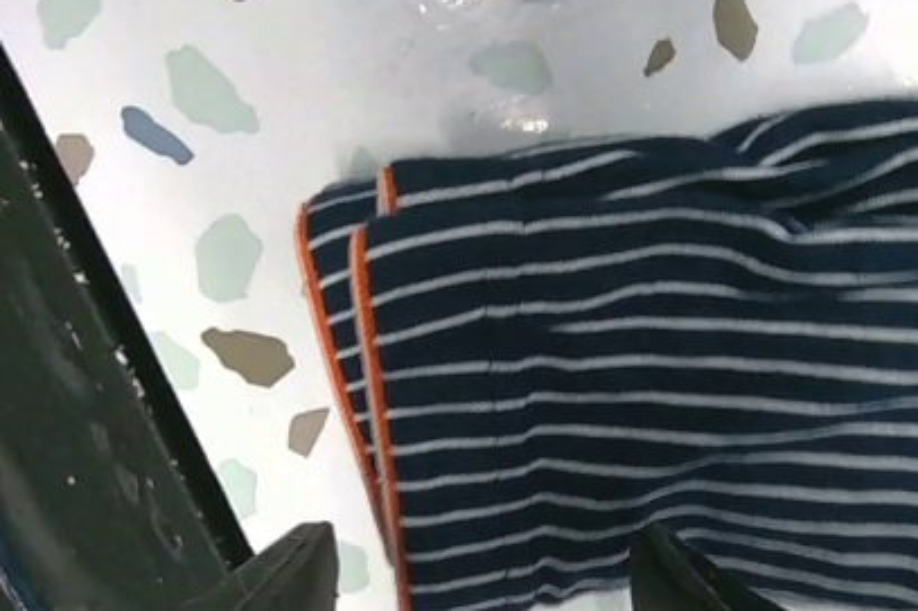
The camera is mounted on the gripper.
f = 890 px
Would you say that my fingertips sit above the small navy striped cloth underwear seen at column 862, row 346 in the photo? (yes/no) No.
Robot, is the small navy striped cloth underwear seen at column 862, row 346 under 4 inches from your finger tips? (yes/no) Yes.
